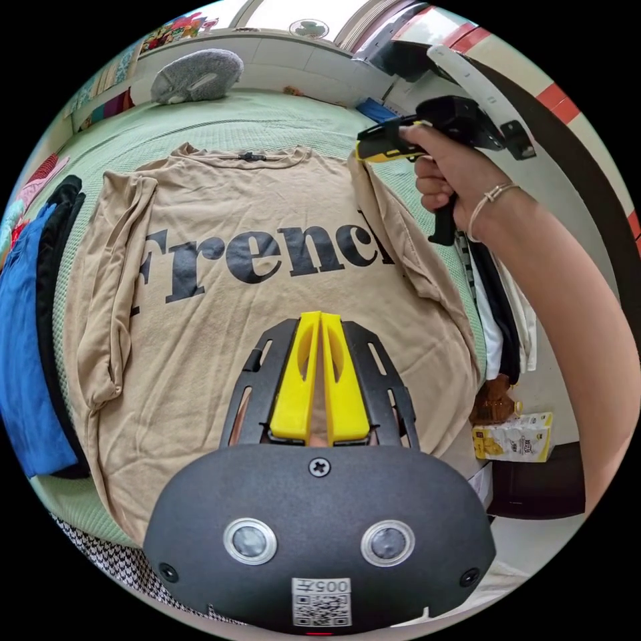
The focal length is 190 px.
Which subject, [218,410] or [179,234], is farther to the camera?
[179,234]

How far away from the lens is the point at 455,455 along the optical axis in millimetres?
885

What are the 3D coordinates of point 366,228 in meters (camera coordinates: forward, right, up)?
(0.261, 0.065, 0.145)

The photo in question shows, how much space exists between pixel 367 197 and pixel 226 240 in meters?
0.21

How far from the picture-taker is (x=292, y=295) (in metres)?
0.20

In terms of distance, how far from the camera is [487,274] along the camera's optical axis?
0.30 m

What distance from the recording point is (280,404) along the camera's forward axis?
0.233 ft

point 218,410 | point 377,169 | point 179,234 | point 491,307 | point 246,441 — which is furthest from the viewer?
point 377,169

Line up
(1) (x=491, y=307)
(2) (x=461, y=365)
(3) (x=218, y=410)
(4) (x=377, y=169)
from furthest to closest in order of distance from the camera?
(4) (x=377, y=169)
(1) (x=491, y=307)
(2) (x=461, y=365)
(3) (x=218, y=410)

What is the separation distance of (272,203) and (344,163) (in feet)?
0.78

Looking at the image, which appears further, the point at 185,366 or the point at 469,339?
the point at 469,339

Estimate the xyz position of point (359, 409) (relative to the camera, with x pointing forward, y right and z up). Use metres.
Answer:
(0.071, 0.014, -0.035)

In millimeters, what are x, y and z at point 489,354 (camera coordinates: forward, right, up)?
(308, 357, -66)

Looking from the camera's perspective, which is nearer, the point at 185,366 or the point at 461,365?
the point at 185,366

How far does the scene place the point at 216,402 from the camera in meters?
0.14

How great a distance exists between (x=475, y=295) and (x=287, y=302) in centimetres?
40.7

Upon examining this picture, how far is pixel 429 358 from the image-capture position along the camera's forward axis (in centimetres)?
22.9

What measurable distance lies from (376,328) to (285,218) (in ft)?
0.60

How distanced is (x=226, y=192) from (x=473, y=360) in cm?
47.7

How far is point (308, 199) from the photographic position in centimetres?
24.4

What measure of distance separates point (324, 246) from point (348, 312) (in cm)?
9.0

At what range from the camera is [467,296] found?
333mm

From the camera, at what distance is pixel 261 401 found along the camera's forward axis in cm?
7.0
